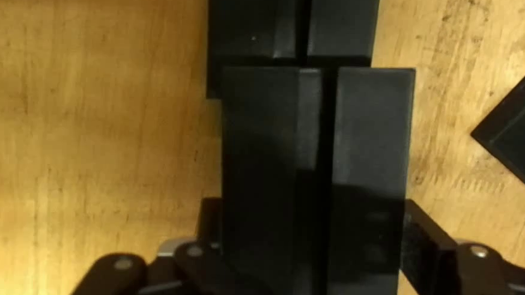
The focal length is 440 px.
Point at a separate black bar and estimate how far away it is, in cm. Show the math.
Pixel: (373, 115)
Edge pixels: (332, 190), (404, 195)
Apparent size = sqrt((404 - 332)^2 + (195 - 190)^2) = 72 px
Physical size: about 2.4 cm
Depth = focal length * physical size / apparent size = 440 * 2.4 / 72 = 14.7 cm
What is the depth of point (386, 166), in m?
0.143
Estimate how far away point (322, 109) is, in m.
0.145
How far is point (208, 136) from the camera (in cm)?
19.0
